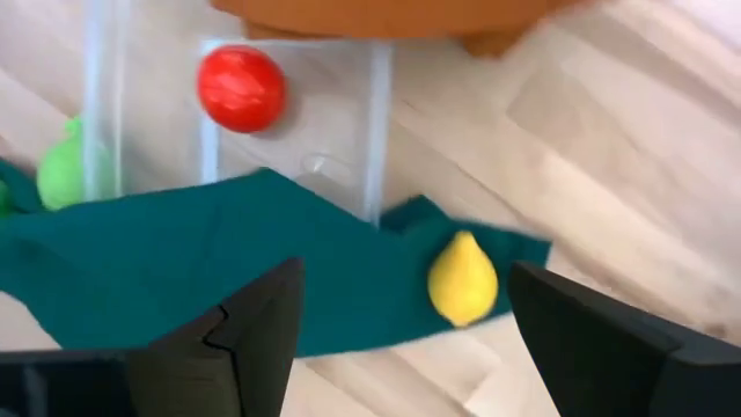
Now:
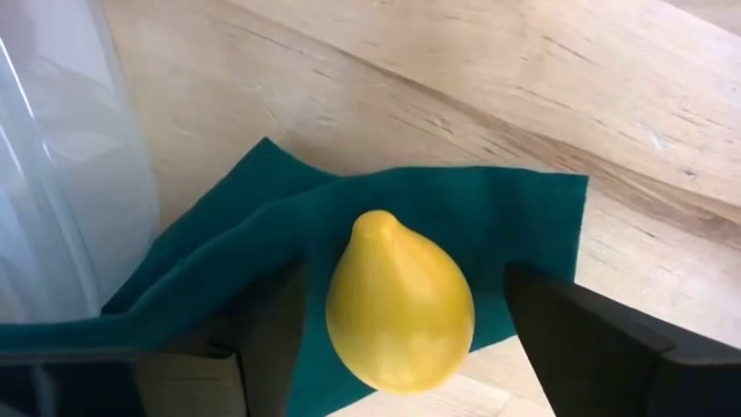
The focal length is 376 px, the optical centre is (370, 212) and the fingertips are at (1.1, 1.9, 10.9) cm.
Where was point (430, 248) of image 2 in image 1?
[485, 256]
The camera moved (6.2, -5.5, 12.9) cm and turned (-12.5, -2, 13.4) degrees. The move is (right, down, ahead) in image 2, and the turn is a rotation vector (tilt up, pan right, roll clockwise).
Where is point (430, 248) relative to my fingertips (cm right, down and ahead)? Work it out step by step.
In image 1: (485, 256)
Lens distortion: small
Without the rotation = (485, 256) rotated by (12.5, 2, -13.4) degrees = (498, 144)
Shift in y = 144 − 248 = -104 px
Pixels from centre = 144 − 212 = -68 px
Depth = (focal length × move down − pixels from centre × move ahead) / shift = (376 × (-5.5) − (-68) × 12.9) / (-104) = (-2068 − (-877.2)) / (-104) = -1190.8 / (-104) = 11.4 cm
Right of the camera = (x − centre x) × depth / focal length = (430 − 370) × 11.4 / 376 = 1.8 cm
Down from the camera = (y − centre y) × depth / focal length = (248 − 212) × 11.4 / 376 = 1.1 cm
From the fingertips = (right, down, depth) − fingertips = (1.8, 1.1, 11.4) − (1.1, 1.9, 10.9) = (0.7, -0.8, 0.5) cm
If I closed now, would that point be between the fingertips? maybe
